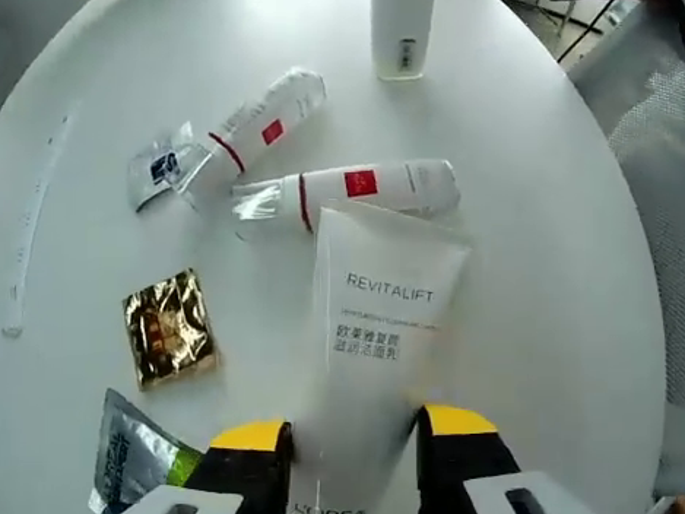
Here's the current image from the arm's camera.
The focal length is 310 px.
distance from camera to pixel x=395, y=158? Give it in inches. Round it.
8

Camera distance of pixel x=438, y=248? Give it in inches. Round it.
4

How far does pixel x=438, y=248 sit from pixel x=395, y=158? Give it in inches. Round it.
5

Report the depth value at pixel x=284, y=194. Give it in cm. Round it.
16

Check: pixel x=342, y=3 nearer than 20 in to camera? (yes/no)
Yes

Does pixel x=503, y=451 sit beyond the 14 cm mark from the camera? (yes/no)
No

